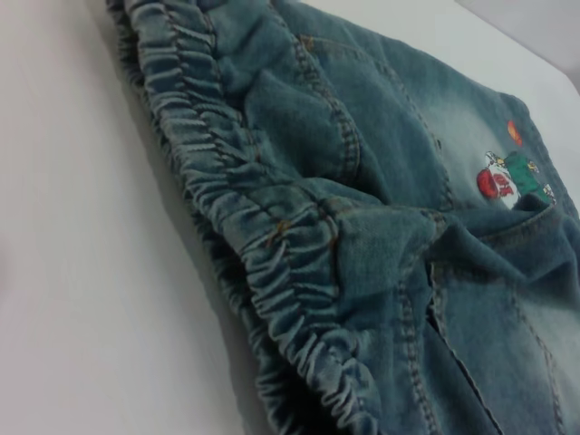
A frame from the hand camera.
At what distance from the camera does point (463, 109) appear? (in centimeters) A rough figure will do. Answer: approximately 50 centimeters
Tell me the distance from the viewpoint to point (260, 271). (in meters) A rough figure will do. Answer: approximately 0.22 meters
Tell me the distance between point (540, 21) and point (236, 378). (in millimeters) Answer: approximately 674 millimeters
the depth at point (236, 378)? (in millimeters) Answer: approximately 228 millimeters
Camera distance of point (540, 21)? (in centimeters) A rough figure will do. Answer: approximately 71 centimeters
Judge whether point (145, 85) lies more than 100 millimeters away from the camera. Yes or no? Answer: yes
